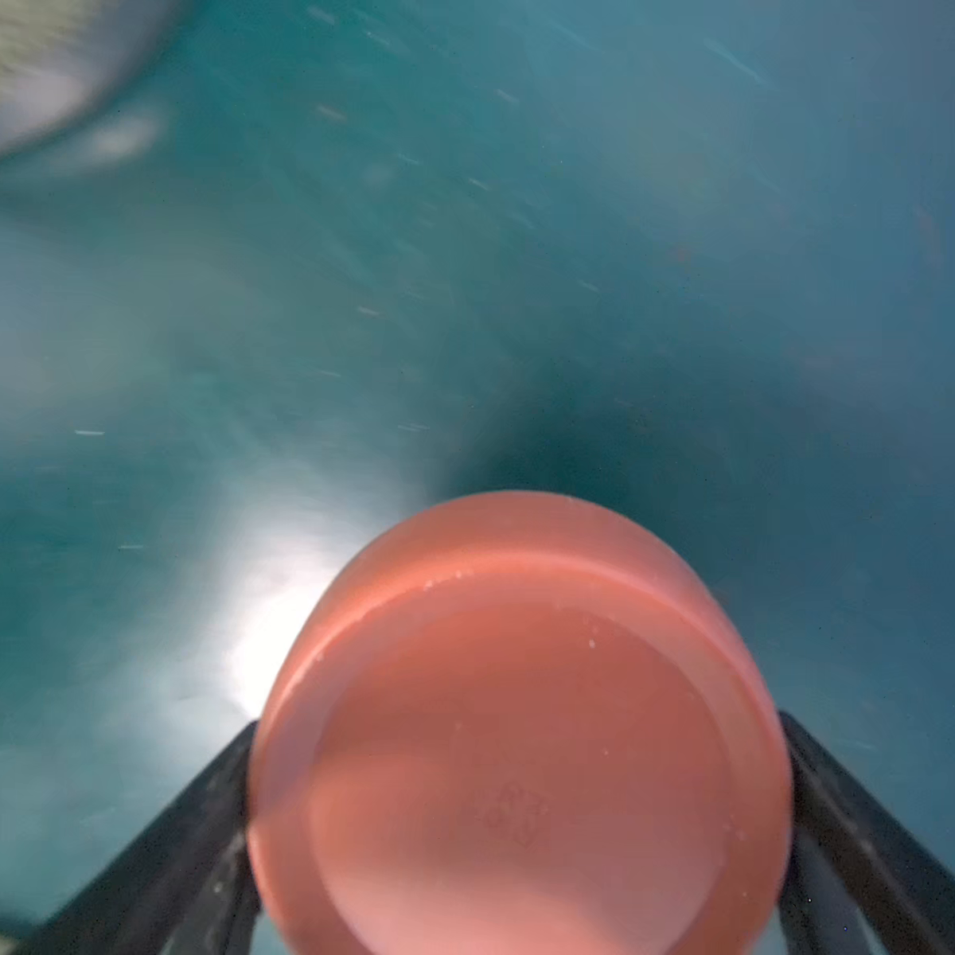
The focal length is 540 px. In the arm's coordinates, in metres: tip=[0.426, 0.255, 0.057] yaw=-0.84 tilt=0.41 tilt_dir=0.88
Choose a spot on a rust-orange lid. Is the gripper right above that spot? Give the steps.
Rust-orange lid: at (520, 628)
Going straight down, the gripper lands at: (503, 756)
Gap right in the picture ~ 0.003 m
Gap up in the picture ~ 0.029 m
Picture right, in the arm's axes = (cos(yaw), sin(yaw)) = (cos(-0.84), sin(-0.84)) = (0.667, -0.745)
Picture up, in the arm's axes = (-sin(yaw), cos(yaw)) = (0.745, 0.667)
Move = gap right * picture right + gap up * picture up = 0.003 * (0.667, -0.745) + 0.029 * (0.745, 0.667) = (0.024, 0.017) m
Goal = tip + move = (0.426, 0.255) + (0.024, 0.017) = (0.450, 0.272) m
Length of the move = sqrt(0.024**2 + 0.017**2) = 0.029 m
Lined up (within 0.02 m)? 0.029 >= 0.02, so no
